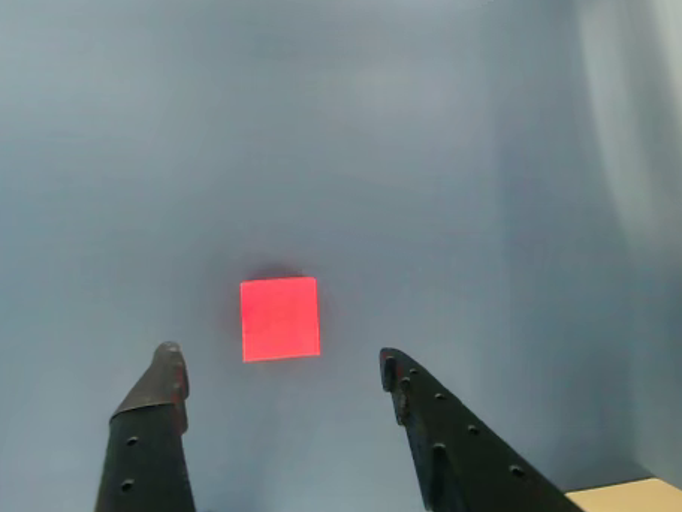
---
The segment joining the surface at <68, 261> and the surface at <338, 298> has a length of 15.5 cm.
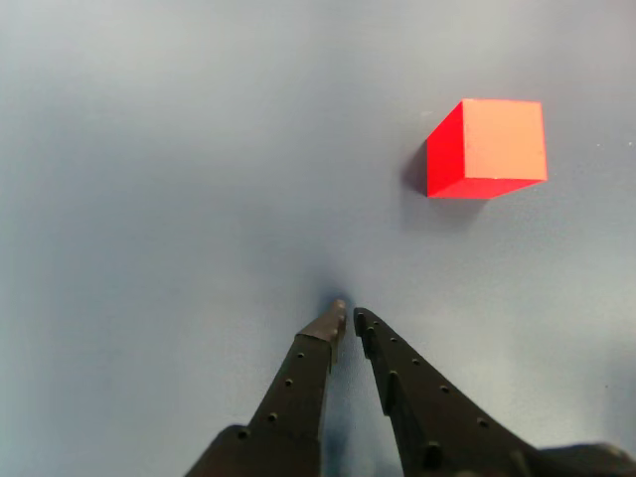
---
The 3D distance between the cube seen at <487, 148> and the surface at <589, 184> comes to 9.1 cm.
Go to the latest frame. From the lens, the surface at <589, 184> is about 14.2 cm away.
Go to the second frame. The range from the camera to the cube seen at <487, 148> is 11.1 cm.
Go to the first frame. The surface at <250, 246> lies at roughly 21.4 cm from the camera.
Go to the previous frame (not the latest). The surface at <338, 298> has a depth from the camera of 22.2 cm.
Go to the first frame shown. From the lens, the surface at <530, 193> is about 24.8 cm away.
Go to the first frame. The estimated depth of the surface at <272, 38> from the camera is 22.0 cm.
